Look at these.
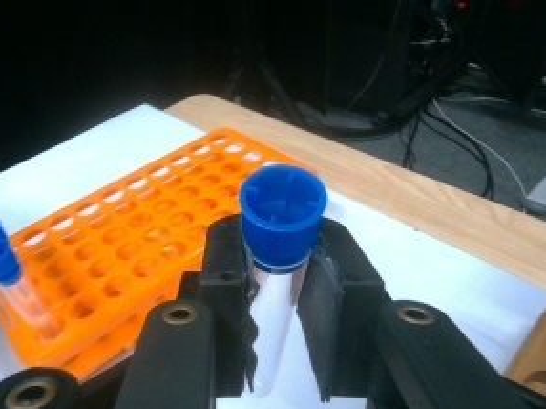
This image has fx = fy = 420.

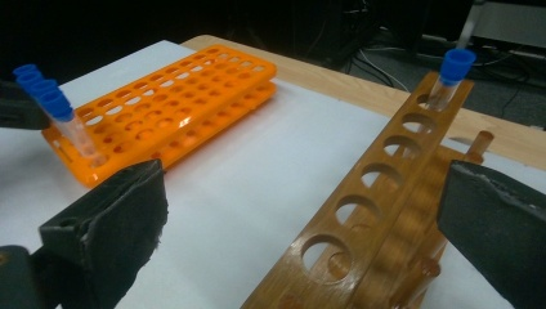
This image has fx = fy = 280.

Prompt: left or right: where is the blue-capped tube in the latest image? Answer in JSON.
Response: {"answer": "right"}

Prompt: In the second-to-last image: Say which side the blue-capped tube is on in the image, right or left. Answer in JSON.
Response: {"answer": "left"}

